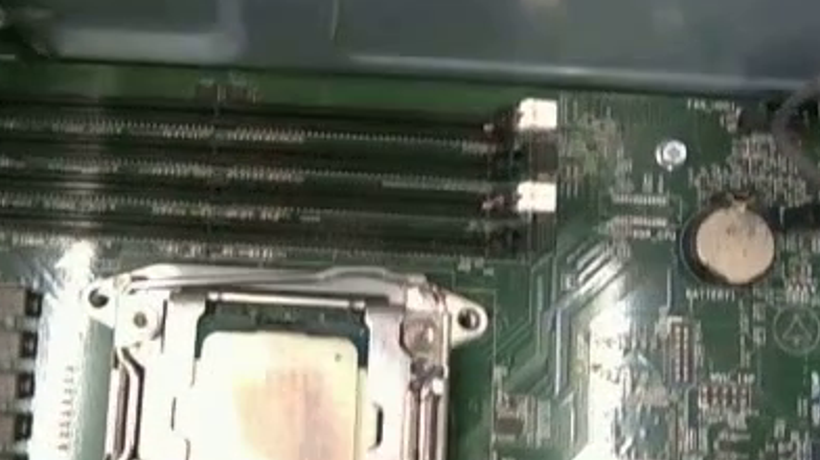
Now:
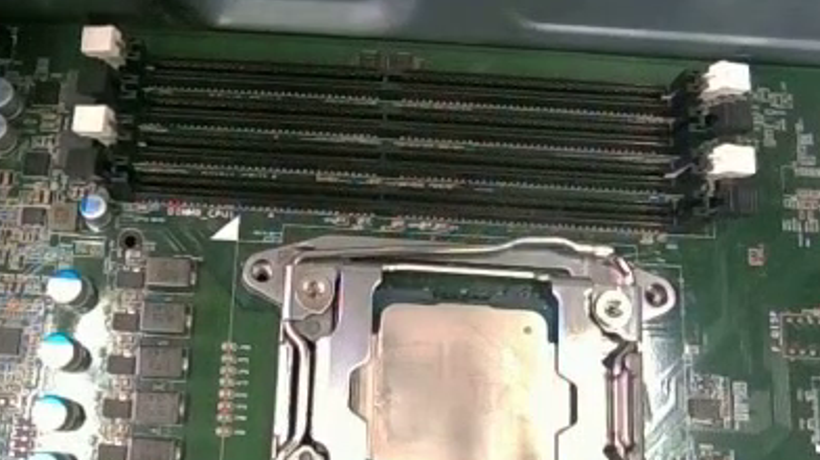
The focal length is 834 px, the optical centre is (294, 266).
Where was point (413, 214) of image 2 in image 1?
[242, 241]
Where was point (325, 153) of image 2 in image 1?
[159, 185]
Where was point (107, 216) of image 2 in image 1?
out of view
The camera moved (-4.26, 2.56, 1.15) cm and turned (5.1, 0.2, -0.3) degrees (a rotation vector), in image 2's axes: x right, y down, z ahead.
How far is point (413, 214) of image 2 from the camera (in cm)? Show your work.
In image 1: (242, 241)
Lens distortion: small
Without the rotation = (242, 241) rotated by (-5.1, -0.2, 0.3) degrees = (239, 315)
Parallax in x = 239 - 413 = -174 px
Pixels from centre = 239 - 294 = -55 px
Depth = (focal length × move right - pixels from centre × move ahead) / parallax = (834 × (-4.26) - (-55) × 1.15) / (-174) = (-3552.84 - (-63.25)) / (-174) = -3489.59 / (-174) = 20.1 cm
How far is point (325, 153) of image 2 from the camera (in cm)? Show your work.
In image 1: (159, 185)
Lens distortion: small
Without the rotation = (159, 185) rotated by (-5.1, -0.2, 0.3) degrees = (157, 259)
Parallax in x = 157 - 325 = -168 px
Pixels from centre = 157 - 294 = -137 px
Depth = (focal length × move right - pixels from centre × move ahead) / parallax = (834 × (-4.26) - (-137) × 1.15) / (-168) = (-3552.84 - (-157.55)) / (-168) = -3395.29 / (-168) = 20.2 cm
